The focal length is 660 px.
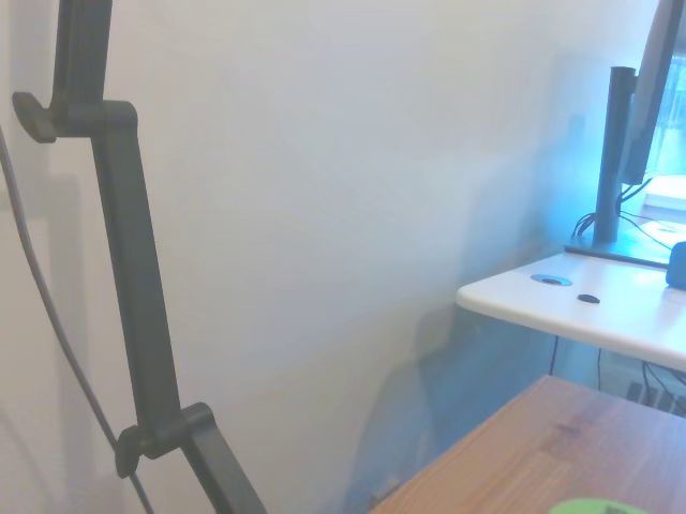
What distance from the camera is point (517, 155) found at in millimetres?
1297

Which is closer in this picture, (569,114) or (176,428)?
(176,428)

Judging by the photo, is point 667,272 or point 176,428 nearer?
point 176,428

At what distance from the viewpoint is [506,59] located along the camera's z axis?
1153mm

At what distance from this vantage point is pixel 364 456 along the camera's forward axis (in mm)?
1064

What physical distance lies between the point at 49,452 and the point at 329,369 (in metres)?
0.418

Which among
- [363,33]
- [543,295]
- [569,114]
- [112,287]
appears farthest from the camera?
[569,114]

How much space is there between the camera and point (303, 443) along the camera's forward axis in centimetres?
91.1

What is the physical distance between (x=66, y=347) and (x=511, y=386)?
1310 mm

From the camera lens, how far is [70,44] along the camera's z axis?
0.404 meters

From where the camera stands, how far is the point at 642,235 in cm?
165.7

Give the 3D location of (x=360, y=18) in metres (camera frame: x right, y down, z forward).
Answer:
(0.024, -0.292, 0.799)

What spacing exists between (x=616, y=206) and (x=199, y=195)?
119.9 cm

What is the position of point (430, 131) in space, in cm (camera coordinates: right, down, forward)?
(13.5, -19.7, 100.0)

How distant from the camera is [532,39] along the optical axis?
1.222 metres

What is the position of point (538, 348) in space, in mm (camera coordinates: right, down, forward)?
(505, 227, 1694)

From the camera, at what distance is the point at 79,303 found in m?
0.568

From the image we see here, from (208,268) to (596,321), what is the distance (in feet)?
1.750

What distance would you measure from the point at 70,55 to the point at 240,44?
0.273 meters

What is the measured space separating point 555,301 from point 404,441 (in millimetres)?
385

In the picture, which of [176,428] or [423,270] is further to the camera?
[423,270]

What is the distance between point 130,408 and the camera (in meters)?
0.636

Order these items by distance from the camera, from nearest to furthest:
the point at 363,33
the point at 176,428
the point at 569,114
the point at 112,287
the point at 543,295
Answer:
the point at 176,428 → the point at 112,287 → the point at 363,33 → the point at 543,295 → the point at 569,114
